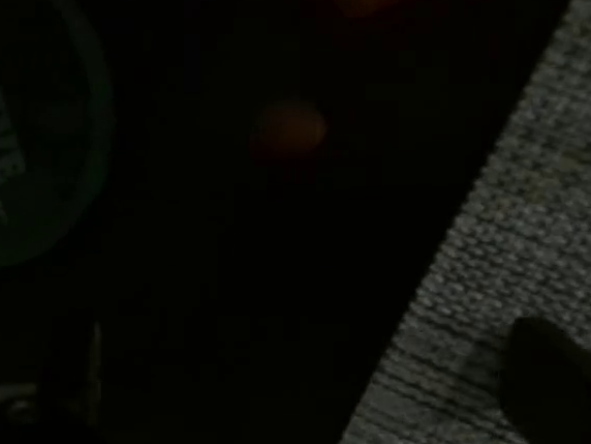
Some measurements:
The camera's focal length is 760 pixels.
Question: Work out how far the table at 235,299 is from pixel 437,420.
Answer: 0.057 m

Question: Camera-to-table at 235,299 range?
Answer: 0.199 m

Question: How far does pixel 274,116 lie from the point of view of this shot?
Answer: 0.185 m

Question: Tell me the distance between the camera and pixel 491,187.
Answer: 0.175 m

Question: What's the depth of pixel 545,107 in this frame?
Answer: 0.168 m

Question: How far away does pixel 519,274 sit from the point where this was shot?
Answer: 0.177 m

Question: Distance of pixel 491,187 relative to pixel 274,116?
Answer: 0.051 m

